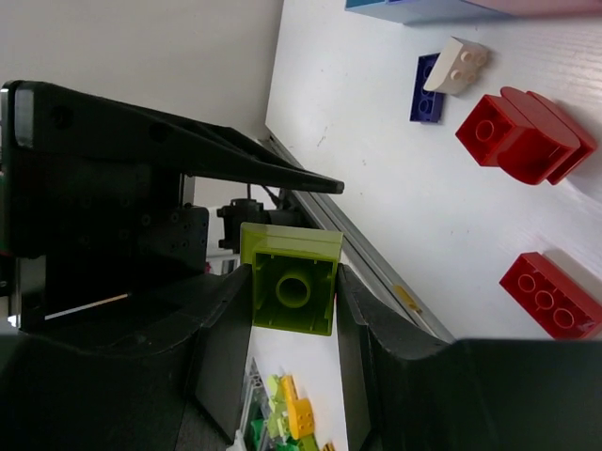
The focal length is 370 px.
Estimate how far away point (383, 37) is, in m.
0.43
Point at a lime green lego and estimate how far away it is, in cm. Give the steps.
Pixel: (293, 260)
Edge pixels: (280, 328), (292, 228)
Span in pixels = √((292 - 280)² + (328 - 228)²) = 101 px
Actual span ≈ 4.2 cm
Depth = focal length · actual span / span in pixels = 370 · 4.2 / 101 = 15.4 cm
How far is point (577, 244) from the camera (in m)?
0.25
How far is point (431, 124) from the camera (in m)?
0.37
